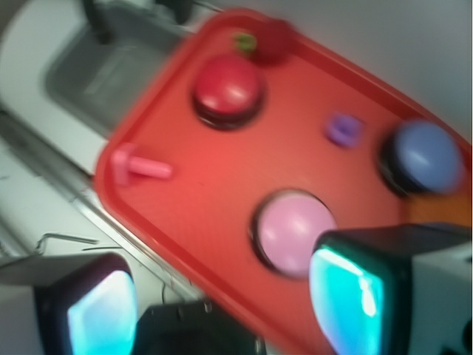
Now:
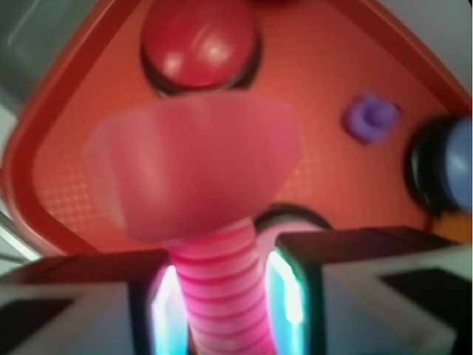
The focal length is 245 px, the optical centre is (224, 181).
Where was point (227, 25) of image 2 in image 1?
[243, 79]
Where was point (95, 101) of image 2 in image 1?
[159, 130]
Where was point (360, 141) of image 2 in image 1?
[338, 147]
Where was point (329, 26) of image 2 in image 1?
[308, 76]
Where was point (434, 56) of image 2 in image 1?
[384, 86]
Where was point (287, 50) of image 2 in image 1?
[282, 93]
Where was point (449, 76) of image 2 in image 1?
[398, 97]
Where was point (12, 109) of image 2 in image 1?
[102, 134]
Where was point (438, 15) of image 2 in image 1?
[388, 58]
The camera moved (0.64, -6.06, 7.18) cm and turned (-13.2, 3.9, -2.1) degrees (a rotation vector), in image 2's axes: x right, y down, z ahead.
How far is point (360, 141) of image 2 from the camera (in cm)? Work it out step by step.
In image 1: (338, 147)
Lens distortion: small
With the camera's turn undone = (338, 147) rotated by (13.2, -3.9, 2.1) degrees = (326, 93)
Shift in y = 93 - 141 = -48 px
Pixels from centre = 93 - 181 = -88 px
Depth = (focal length * move down - pixels from centre * move ahead) / shift = (245 * (-6.06) - (-88) * 7.18) / (-48) = (-1484.7 - (-631.84)) / (-48) = -852.86 / (-48) = 17.8 cm
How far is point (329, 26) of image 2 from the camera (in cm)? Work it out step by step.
In image 1: (308, 76)
Lens distortion: too large to triangulate
Depth by eye ≈ 16.8 cm
